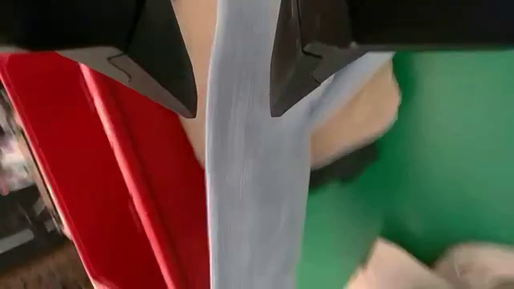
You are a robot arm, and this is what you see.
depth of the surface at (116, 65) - 6.4 cm
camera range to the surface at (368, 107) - 25.9 cm
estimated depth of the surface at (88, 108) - 64.4 cm
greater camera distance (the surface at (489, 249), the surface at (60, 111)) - the surface at (60, 111)
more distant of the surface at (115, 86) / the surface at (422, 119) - the surface at (115, 86)
